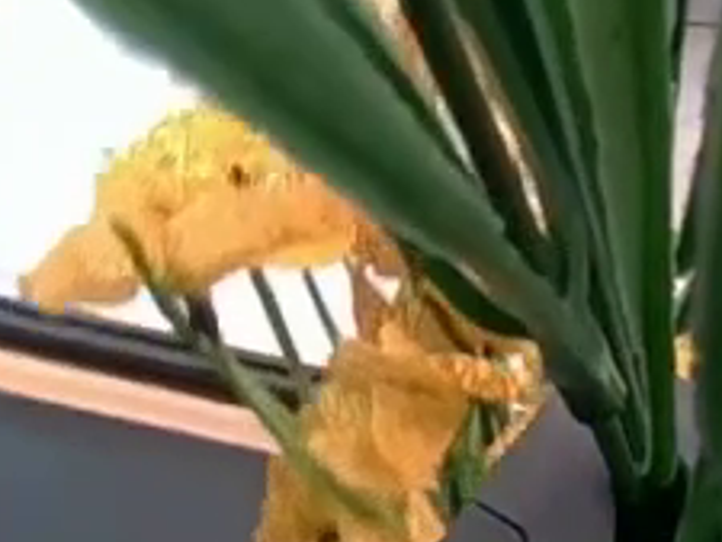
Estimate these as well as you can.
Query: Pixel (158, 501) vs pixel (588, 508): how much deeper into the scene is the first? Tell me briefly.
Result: In this image, pixel (158, 501) is behind pixel (588, 508) by roughly 40.2 cm.
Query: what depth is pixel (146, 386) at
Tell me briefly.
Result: From the viewpoint of this photo, pixel (146, 386) is 52.4 cm away.
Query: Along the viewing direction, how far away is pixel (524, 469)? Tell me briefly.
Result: The distance from the camera to pixel (524, 469) is 8.1 cm.
